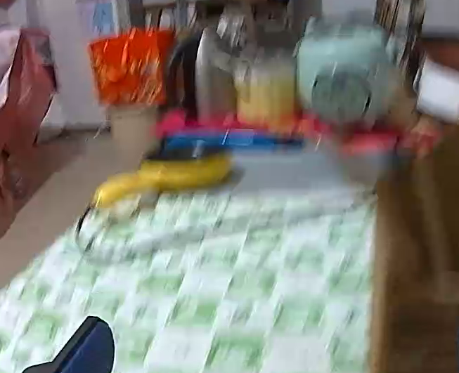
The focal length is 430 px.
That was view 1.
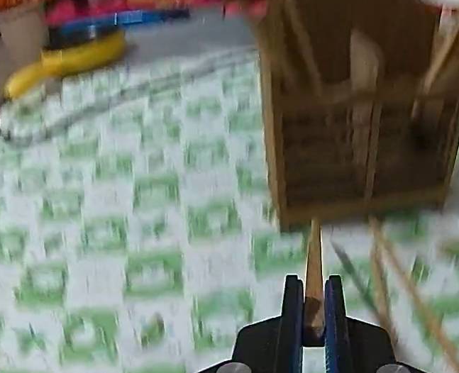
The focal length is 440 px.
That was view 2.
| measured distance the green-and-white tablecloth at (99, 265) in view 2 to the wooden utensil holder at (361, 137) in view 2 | 22 centimetres |
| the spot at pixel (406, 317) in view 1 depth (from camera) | 20 centimetres |
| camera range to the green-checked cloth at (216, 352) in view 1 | 32 centimetres |
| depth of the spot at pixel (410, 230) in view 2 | 32 centimetres |
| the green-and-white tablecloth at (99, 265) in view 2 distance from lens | 32 centimetres |
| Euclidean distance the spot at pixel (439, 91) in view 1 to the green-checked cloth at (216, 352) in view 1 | 73 centimetres |
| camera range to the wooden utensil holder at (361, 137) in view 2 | 29 centimetres |
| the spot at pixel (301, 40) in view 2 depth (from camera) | 29 centimetres |
